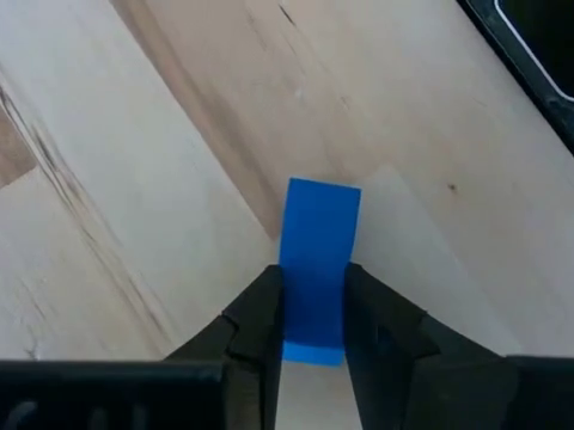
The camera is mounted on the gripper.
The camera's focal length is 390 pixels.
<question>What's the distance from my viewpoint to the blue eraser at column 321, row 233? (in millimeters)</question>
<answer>about 102 mm</answer>
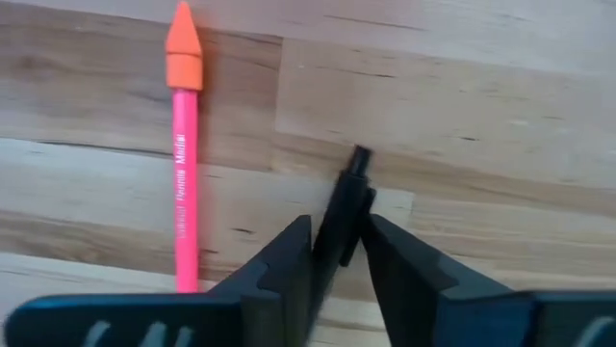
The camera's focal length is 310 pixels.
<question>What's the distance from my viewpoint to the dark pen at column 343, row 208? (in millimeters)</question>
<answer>about 101 mm</answer>
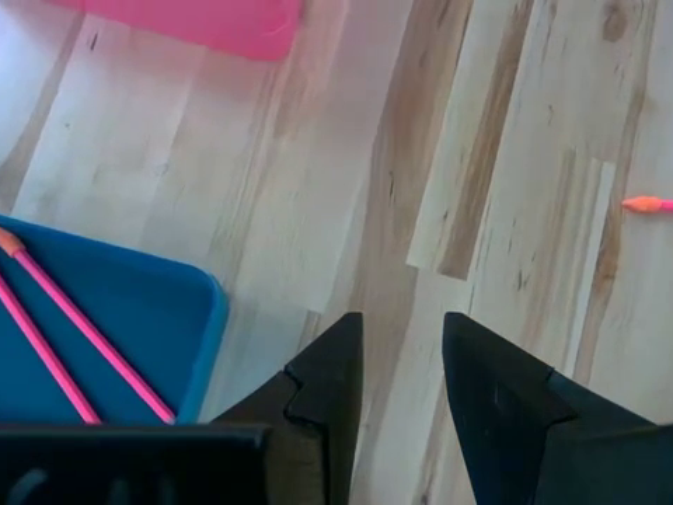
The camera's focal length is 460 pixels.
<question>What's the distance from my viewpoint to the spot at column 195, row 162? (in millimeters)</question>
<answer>about 325 mm</answer>
